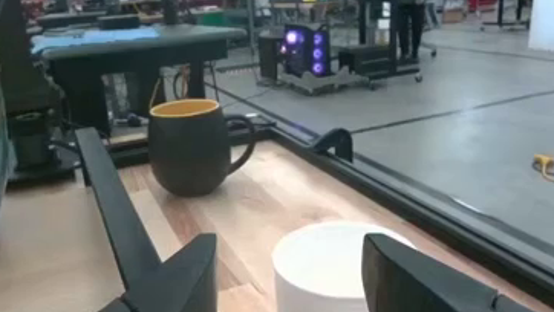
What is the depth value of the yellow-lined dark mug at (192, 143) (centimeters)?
59 cm
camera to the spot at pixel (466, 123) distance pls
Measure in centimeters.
379 cm
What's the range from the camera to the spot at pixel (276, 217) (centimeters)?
56 cm
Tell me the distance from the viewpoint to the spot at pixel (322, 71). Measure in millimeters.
4838 mm
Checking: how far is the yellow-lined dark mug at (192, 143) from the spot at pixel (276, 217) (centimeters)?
13 cm
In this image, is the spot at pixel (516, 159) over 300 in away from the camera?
no
